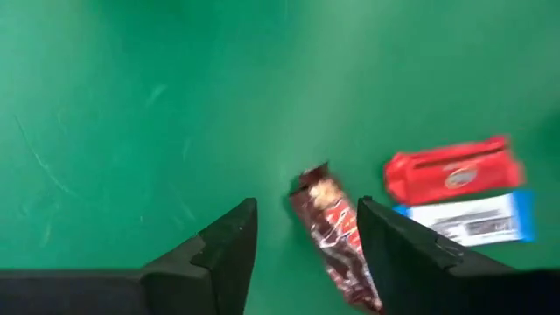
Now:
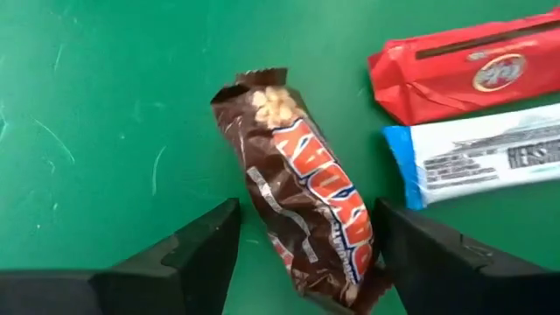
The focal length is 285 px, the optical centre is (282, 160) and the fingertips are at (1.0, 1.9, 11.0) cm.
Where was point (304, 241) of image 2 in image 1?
[348, 272]
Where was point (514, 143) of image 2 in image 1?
[471, 219]
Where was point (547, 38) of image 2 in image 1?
[490, 158]
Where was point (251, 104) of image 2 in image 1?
[311, 193]
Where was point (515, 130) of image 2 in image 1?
[471, 212]
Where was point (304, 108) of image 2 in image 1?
[342, 191]
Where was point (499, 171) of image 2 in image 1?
[462, 236]
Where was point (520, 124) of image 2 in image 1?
[473, 209]
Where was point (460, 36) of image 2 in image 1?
[439, 154]
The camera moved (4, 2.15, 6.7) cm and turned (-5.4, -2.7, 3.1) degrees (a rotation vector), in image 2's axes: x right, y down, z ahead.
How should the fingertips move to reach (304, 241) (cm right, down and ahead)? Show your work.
In image 1: (348, 272)
Lens distortion: small
Without the rotation = (348, 272) rotated by (5.4, 2.7, -3.1) degrees = (365, 239)
Disparity in x = 365 − 304 = 61 px
Pixels from centre = 365 − 282 = 83 px
Depth = (focal length × move right − pixels from centre × move ahead) / disparity = (285 × 4 − 83 × 6.7) / 61 = (1140 − 556.1) / 61 = 583.9 / 61 = 9.6 cm
Right of the camera = (x − centre x) × depth / focal length = (304 − 282) × 9.6 / 285 = 0.7 cm
Down from the camera = (y − centre y) × depth / focal length = (241 − 160) × 9.6 / 285 = 2.7 cm
Offset = (right, down, depth) − fingertips = (0.7, 2.7, 9.6) − (1.0, 1.9, 11.0) = (-0.3, 0.8, -1.4) cm
Between the fingers? yes
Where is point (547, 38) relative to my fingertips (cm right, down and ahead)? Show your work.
In image 1: (490, 158)
Lens distortion: small
Without the rotation = (490, 158) rotated by (5.4, 2.7, -3.1) degrees = (512, 118)
Disparity in y = 118 − 38 = 80 px
Pixels from centre = 118 − 160 = -42 px
Depth = (focal length × move down − pixels from centre × move ahead) / disparity = (285 × 2.15 − (-42) × 6.7) / 80 = (612.75 − (-281.4)) / 80 = 894.15 / 80 = 11.2 cm
Right of the camera = (x − centre x) × depth / focal length = (547 − 282) × 11.2 / 285 = 10.4 cm
Down from the camera = (y − centre y) × depth / focal length = (38 − 160) × 11.2 / 285 = -4.8 cm
Offset = (right, down, depth) − fingertips = (10.4, -4.8, 11.2) − (1.0, 1.9, 11.0) = (9.4, -6.7, 0.2) cm
Between the fingers? no
